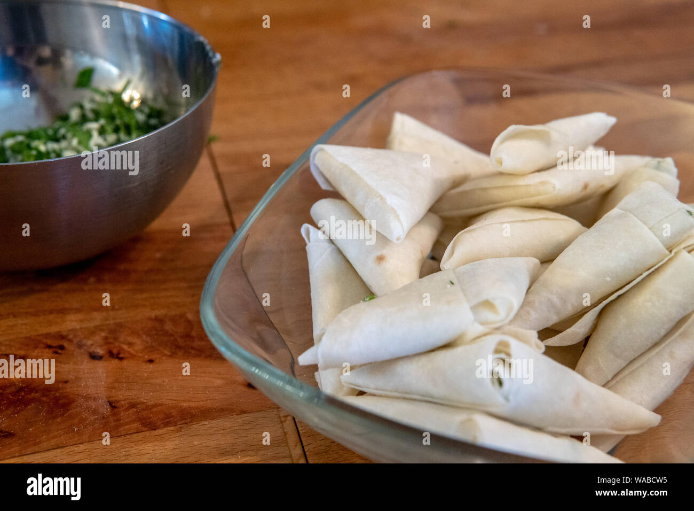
**Question:** How long does the rolled pastry cone located at (506,388) measure from end to end? [centimetres]
**Answer:** 12

**Question:** Could you estimate how far the rolled pastry cone located at (506,388) is from the camera? [centimetres]
**Answer:** 34

